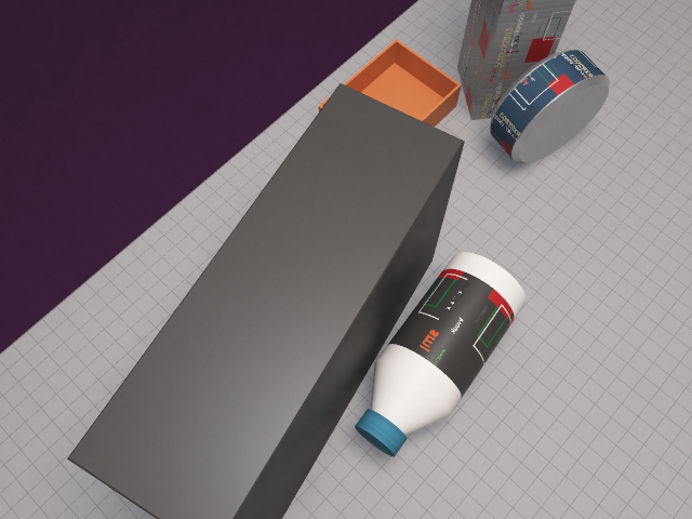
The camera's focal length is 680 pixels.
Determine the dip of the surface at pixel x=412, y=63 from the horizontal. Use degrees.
90°

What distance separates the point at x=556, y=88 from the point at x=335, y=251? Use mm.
222 mm

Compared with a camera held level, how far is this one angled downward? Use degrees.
66°

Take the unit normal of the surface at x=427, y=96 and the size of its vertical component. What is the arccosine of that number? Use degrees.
0°

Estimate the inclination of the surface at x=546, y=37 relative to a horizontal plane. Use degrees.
90°

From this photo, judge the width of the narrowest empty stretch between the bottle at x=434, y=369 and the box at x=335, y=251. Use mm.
4 mm

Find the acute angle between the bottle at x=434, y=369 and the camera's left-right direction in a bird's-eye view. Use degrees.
54°

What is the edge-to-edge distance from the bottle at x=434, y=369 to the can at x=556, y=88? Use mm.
92 mm

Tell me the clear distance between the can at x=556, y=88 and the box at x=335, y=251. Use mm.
89 mm

